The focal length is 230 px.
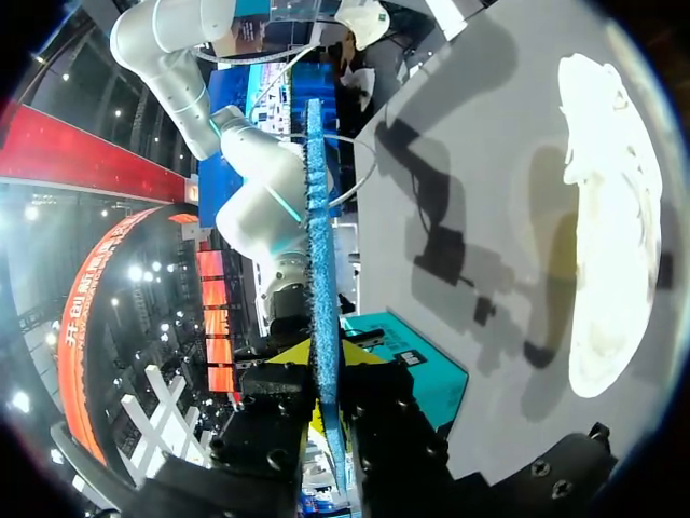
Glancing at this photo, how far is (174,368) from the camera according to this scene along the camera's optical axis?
4.877 metres

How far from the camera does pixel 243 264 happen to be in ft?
21.690

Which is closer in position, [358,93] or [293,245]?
[293,245]

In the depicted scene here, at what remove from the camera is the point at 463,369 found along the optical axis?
0.336 metres

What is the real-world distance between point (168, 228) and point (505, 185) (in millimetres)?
7225

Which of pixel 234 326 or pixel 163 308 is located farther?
pixel 234 326

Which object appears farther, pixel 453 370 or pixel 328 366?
pixel 453 370

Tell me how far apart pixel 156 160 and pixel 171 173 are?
0.781 m

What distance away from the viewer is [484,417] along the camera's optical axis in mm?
257

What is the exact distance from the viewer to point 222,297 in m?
6.412

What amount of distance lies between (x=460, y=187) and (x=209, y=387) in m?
8.580

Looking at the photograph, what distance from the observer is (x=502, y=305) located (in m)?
0.259

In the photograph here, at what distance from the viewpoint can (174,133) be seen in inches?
195.22

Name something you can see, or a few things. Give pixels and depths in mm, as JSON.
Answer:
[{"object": "insole", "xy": [320, 271], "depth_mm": 83}]

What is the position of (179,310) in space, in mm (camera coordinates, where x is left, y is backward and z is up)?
(4863, -5711, -1640)

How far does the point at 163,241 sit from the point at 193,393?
4.860 m

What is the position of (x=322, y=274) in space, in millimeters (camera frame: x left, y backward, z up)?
(5, -83, -6)

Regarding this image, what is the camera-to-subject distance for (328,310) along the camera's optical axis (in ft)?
0.267
